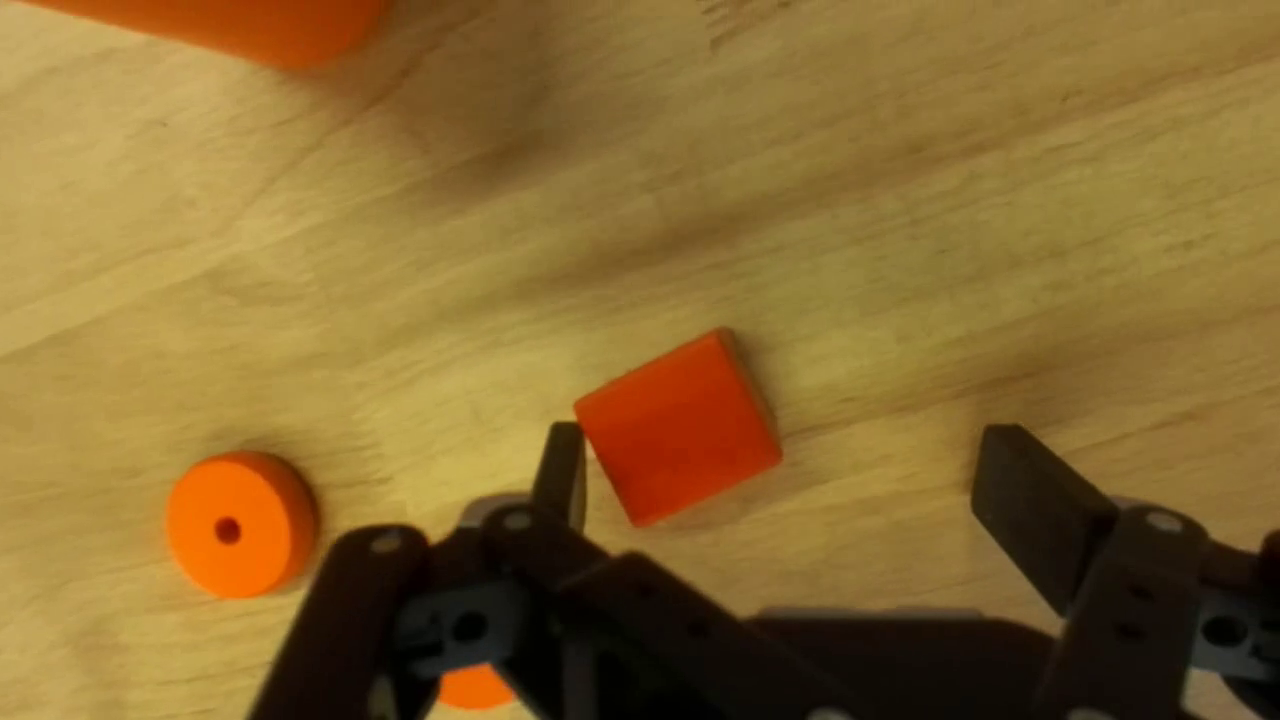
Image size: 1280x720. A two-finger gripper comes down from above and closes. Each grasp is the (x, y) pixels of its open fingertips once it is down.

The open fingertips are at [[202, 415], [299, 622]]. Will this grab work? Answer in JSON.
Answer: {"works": true}

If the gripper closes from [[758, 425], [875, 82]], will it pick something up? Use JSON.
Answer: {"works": false, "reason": "finger_hits_object"}

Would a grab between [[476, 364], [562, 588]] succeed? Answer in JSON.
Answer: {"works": false, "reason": "misses"}

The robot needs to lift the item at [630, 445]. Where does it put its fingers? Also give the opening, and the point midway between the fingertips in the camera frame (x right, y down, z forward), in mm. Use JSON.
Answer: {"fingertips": [[571, 474], [801, 364]], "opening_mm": 59, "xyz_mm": [9, 13, 167]}

